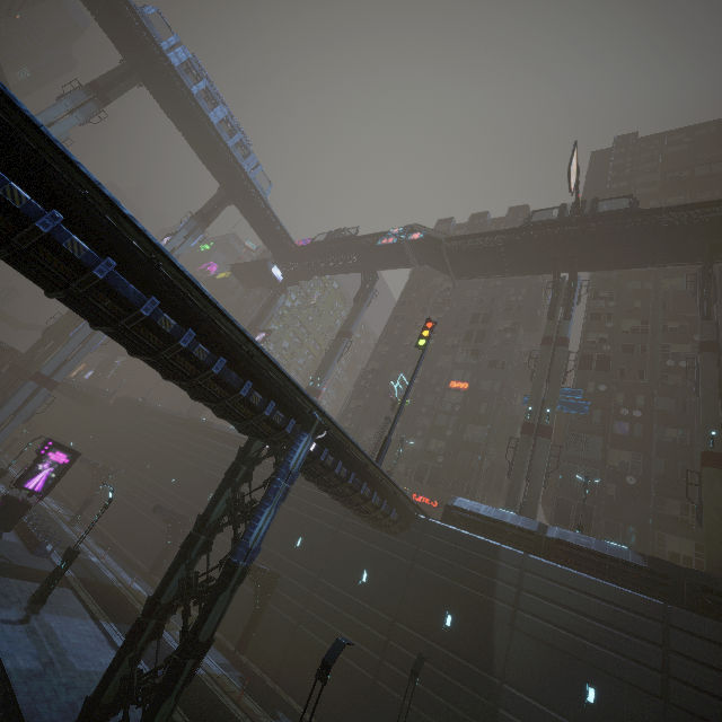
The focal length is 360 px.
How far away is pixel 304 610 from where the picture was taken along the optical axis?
77.5 feet

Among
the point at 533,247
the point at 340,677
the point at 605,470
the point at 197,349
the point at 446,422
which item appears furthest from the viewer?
the point at 446,422

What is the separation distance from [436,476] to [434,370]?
1434 cm

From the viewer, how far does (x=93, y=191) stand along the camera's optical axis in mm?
8469

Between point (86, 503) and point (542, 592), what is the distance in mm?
37625

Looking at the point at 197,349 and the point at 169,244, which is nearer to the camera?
the point at 197,349

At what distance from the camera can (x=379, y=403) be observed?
46.2 m

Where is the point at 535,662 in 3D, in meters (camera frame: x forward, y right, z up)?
(17.36, 8.38, -14.51)

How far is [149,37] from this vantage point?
1454 inches

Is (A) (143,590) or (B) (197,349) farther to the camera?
(A) (143,590)

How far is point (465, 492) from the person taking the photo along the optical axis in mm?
34812

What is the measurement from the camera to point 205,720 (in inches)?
588

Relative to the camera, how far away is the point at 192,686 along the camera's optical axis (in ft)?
55.5

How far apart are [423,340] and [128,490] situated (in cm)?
3745

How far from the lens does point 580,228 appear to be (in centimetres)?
3123

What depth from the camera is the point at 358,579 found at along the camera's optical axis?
76.5 ft

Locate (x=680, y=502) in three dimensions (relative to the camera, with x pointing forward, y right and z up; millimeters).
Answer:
(27875, 24696, -10932)

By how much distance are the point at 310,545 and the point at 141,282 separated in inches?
897

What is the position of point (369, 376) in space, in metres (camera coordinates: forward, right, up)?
(47.75, 1.12, -2.01)

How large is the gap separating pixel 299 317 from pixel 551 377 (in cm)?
5852

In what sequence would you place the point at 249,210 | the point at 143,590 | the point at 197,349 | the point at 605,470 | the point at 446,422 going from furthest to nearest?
the point at 249,210 → the point at 446,422 → the point at 605,470 → the point at 143,590 → the point at 197,349

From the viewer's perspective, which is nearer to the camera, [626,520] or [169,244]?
[626,520]

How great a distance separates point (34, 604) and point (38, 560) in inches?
270
